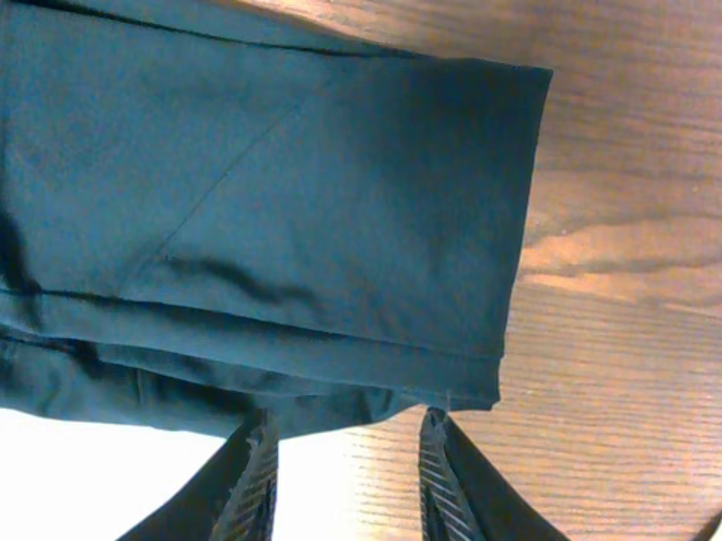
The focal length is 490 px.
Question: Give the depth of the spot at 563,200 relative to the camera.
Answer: It's roughly 234mm from the lens.

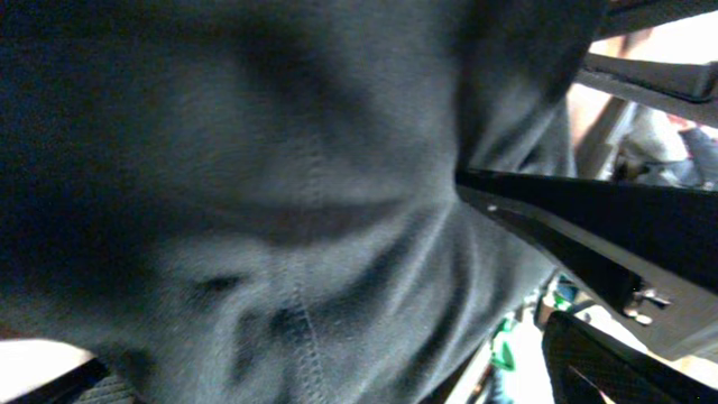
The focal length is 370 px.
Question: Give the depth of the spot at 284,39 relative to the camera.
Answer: It's roughly 72mm from the lens.

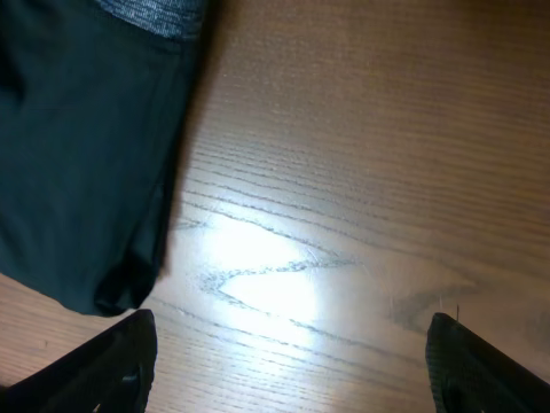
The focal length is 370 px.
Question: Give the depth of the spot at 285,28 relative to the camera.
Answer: It's roughly 219mm from the lens.

